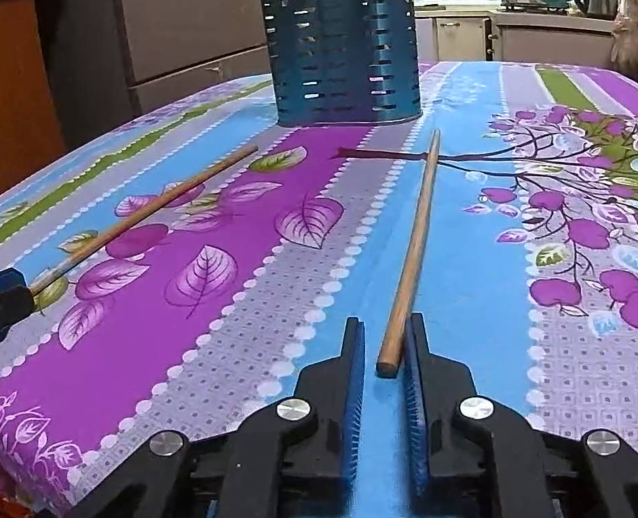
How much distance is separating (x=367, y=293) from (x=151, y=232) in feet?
0.483

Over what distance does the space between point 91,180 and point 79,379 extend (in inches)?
10.89

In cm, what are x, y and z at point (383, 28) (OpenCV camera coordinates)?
(5.0, -19.3, 31.0)

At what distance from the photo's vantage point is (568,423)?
0.092 metres

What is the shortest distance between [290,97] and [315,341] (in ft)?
0.983

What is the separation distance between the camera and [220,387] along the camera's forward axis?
130 mm

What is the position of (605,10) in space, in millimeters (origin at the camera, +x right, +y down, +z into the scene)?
(1068, -943, 1105)

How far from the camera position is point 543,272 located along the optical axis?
14.7 centimetres

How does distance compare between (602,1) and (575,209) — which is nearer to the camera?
(575,209)

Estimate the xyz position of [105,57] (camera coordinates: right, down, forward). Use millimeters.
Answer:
(-522, -449, 811)

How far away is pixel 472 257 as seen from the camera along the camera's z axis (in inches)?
6.50

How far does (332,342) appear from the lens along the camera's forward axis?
14.0 cm

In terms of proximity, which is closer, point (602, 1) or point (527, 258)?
point (527, 258)

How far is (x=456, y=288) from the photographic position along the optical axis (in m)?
0.152

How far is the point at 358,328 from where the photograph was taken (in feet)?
0.402

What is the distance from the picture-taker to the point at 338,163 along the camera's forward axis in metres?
0.284

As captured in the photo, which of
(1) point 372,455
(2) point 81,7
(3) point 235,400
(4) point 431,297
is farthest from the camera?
(2) point 81,7

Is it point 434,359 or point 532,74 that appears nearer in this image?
point 434,359

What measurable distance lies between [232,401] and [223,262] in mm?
84

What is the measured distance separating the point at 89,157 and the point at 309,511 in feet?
1.610

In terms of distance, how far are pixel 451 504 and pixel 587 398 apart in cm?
5.0

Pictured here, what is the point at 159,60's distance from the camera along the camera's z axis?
84.9cm

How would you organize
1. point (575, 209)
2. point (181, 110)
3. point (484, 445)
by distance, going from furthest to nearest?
1. point (181, 110)
2. point (575, 209)
3. point (484, 445)
